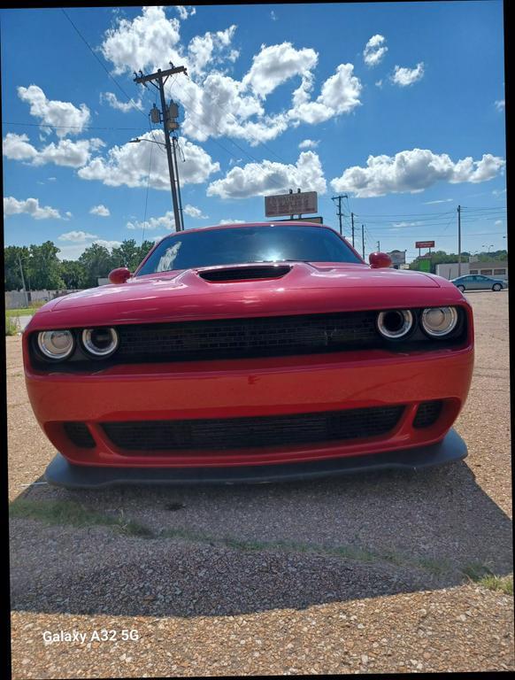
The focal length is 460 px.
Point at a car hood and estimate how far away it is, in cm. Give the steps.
Pixel: (250, 294)
Opposite edges: (34, 315), (449, 283)
Span in the image = sqrt((449 - 34)^2 + (315 - 283)^2) = 416 px
Actual span ≈ 176.9 cm
Distance from the camera = focal length * actual span / span in the image = 460 * 176.9 / 416 = 195.6 cm
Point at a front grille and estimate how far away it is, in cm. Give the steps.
Pixel: (254, 429)
Opposite edges: (111, 440), (397, 421)
Span in the image = sqrt((397 - 111)^2 + (440 - 421)^2) = 287 px
Actual span ≈ 124.8 cm
Distance from the camera = focal length * actual span / span in the image = 460 * 124.8 / 287 = 200.0 cm
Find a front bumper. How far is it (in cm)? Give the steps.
Pixel: (252, 401)
Opposite edges: (36, 415), (468, 387)
Span in the image = sqrt((468 - 36)^2 + (415 - 387)^2) = 433 px
Actual span ≈ 177.8 cm
Distance from the camera = focal length * actual span / span in the image = 460 * 177.8 / 433 = 188.9 cm
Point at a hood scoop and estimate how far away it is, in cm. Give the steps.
Pixel: (244, 273)
Opposite edges: (199, 275), (289, 270)
Span in the image = sqrt((289 - 199)^2 + (275 - 270)^2) = 90 px
Actual span ≈ 44.2 cm
Distance from the camera = focal length * actual span / span in the image = 460 * 44.2 / 90 = 225.9 cm
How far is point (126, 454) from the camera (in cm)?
202.2
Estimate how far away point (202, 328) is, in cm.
195.7
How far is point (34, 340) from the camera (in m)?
2.026
